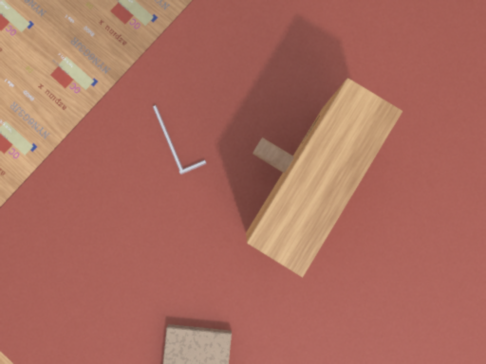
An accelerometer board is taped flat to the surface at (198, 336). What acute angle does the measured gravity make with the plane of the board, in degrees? 90
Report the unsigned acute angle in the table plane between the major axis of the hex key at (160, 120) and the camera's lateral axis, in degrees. 67
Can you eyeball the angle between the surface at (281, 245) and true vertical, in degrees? 90
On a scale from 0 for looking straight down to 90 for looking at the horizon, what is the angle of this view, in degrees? 3
